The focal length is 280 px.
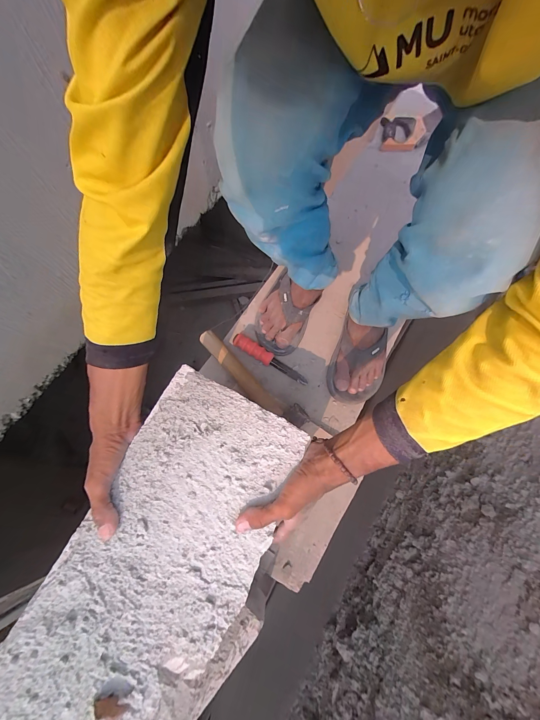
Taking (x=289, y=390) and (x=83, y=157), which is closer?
(x=83, y=157)

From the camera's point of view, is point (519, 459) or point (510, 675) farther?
point (519, 459)

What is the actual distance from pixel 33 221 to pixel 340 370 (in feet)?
2.404

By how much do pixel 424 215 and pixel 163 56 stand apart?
0.700 feet

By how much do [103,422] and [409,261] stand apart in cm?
37.0

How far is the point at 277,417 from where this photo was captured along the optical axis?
365 millimetres

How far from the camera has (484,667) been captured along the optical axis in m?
0.305

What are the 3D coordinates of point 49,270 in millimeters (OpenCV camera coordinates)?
(-524, -213, 671)

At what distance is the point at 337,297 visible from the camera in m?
0.674

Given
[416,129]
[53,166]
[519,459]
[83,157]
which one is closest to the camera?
[83,157]

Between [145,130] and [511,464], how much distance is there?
1.943ft

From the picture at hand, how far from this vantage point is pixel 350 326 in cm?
59.3

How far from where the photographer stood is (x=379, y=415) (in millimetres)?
294

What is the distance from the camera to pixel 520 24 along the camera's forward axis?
0.153 meters

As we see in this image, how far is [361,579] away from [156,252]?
753 mm

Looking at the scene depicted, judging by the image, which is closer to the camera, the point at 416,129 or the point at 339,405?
the point at 339,405

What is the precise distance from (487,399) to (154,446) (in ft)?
1.149

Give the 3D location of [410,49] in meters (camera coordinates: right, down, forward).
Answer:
(0.105, -0.233, 0.212)

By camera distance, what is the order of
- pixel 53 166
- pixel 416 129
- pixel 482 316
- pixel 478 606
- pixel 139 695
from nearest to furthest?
1. pixel 482 316
2. pixel 139 695
3. pixel 478 606
4. pixel 53 166
5. pixel 416 129

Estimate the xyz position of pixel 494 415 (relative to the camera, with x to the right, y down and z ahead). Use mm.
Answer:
(178, 44, 224)

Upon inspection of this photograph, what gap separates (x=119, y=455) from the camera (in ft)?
1.124

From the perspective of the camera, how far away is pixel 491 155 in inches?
7.32

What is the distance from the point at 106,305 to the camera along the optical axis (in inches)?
11.14
